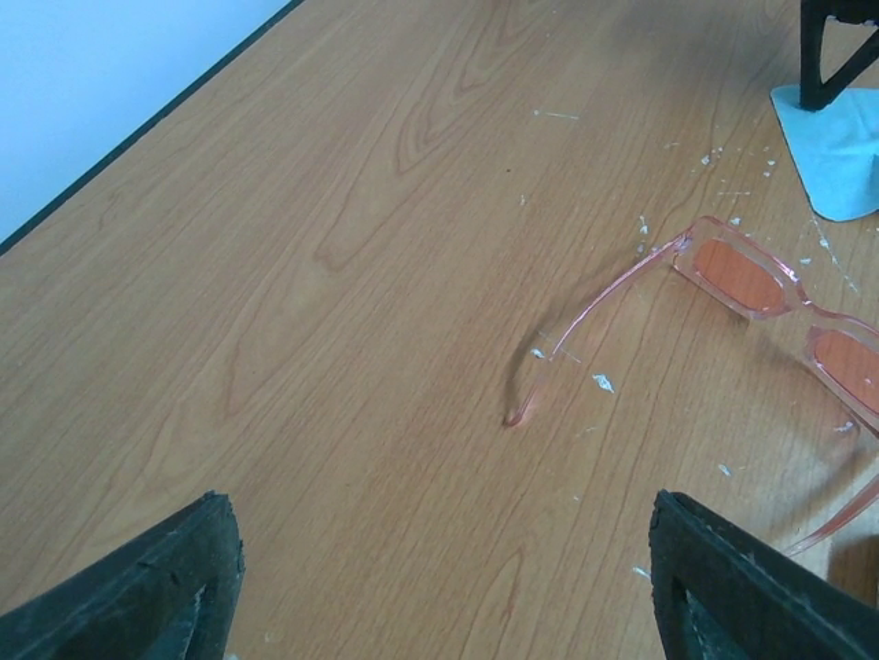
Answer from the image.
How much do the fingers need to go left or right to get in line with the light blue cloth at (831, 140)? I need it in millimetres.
right 273
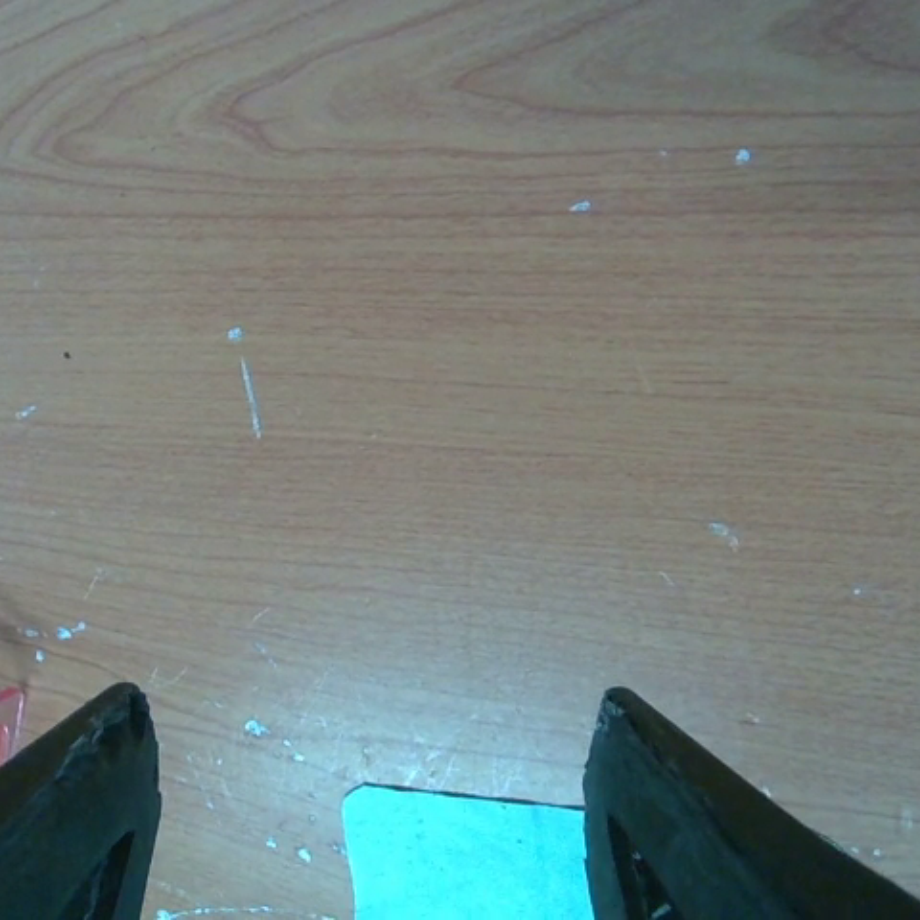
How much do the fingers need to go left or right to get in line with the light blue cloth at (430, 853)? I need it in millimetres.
right 18
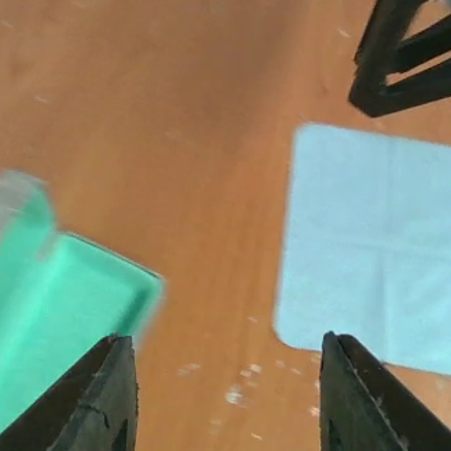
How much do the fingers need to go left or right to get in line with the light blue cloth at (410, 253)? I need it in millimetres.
right 103
